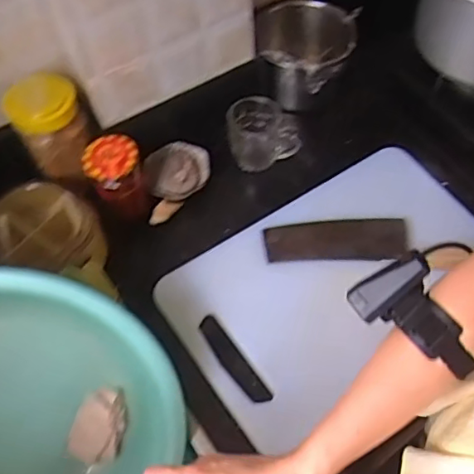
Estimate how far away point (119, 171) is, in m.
0.741
